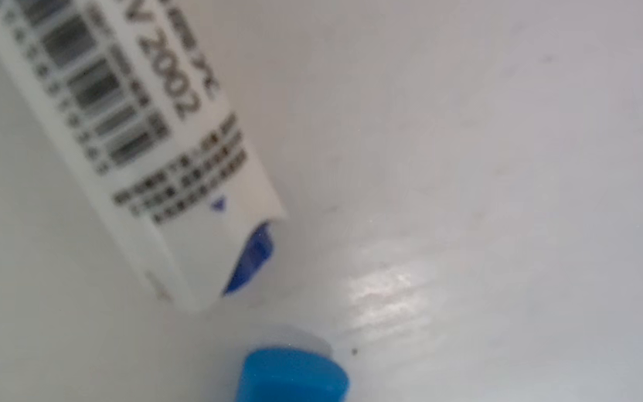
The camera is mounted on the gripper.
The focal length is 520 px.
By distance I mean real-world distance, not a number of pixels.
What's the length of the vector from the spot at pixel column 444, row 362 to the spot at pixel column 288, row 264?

3.1 cm.

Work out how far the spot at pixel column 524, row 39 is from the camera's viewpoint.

6.9 cm.

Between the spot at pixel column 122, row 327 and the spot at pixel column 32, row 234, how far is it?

1.8 cm.

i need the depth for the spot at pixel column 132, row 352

7.6 cm.

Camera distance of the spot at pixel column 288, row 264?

7.6 cm.

